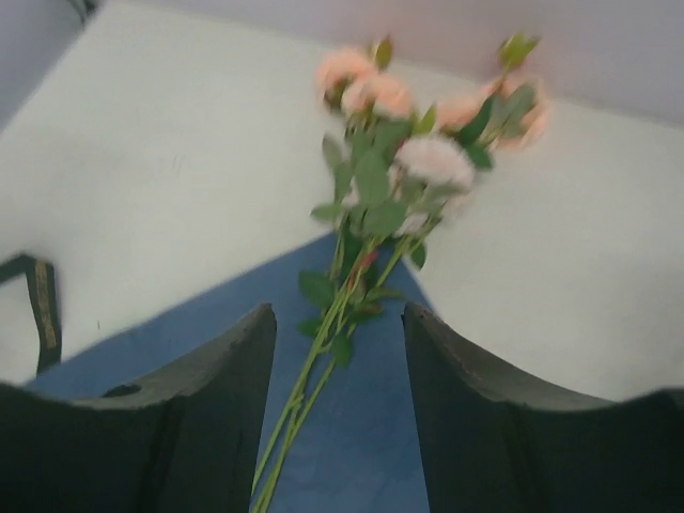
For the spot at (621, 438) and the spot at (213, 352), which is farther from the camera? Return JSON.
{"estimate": "spot at (213, 352)"}
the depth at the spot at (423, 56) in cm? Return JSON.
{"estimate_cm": 48.4}
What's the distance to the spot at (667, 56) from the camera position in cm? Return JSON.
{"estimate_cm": 37.2}
